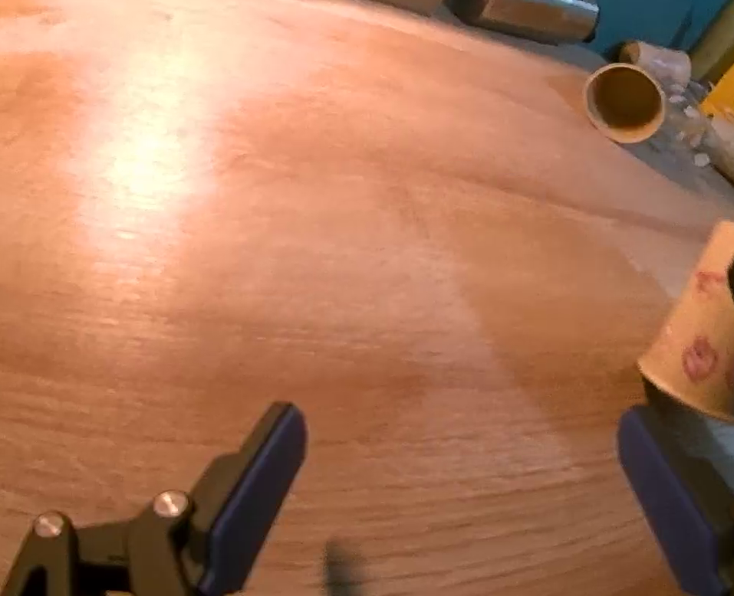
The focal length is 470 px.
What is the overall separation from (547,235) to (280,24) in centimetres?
22.9

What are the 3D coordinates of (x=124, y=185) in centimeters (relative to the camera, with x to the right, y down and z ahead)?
(-10.4, -4.5, 17.5)

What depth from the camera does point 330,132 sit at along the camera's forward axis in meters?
0.233

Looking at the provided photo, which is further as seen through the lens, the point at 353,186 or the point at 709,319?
the point at 353,186

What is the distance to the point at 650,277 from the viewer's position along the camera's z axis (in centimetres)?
25.8

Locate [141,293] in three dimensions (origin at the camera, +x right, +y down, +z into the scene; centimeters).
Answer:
(-8.1, -0.1, 15.4)

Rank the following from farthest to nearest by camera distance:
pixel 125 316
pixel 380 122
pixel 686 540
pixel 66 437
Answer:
pixel 380 122 > pixel 125 316 > pixel 66 437 > pixel 686 540

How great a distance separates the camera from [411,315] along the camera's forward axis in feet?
0.610

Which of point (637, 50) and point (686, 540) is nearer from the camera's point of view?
point (686, 540)

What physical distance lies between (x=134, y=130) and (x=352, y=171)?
0.110m

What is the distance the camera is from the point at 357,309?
7.08 inches

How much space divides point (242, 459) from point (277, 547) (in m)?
0.050

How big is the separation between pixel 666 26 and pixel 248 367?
668 mm

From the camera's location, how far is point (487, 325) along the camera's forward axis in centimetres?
19.5

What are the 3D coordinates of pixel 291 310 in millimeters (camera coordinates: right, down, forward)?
(-28, 5, 170)

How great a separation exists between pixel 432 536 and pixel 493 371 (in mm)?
73

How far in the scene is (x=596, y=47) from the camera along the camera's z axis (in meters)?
0.505

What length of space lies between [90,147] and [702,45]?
30.47 inches

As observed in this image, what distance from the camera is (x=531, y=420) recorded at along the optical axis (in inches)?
6.87

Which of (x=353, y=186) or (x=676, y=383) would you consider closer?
(x=676, y=383)

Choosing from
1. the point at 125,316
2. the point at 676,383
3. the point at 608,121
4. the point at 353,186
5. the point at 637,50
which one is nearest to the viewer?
the point at 125,316

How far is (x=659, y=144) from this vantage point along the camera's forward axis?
1.264 ft

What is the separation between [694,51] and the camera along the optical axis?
519 mm
